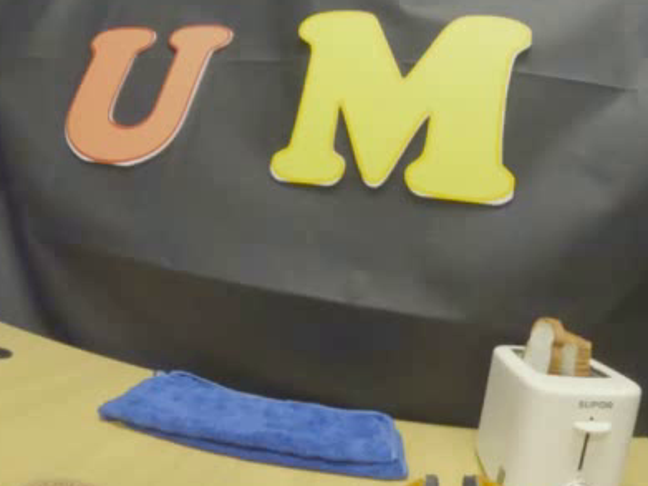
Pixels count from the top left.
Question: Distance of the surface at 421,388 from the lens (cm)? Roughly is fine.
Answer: about 69 centimeters

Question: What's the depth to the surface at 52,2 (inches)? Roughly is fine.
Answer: about 40 inches

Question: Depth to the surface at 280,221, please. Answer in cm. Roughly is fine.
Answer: about 76 centimeters

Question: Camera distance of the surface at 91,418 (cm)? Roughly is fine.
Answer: about 59 centimeters

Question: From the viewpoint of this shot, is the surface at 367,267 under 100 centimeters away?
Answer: yes

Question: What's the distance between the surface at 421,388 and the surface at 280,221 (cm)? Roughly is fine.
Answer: about 33 centimeters

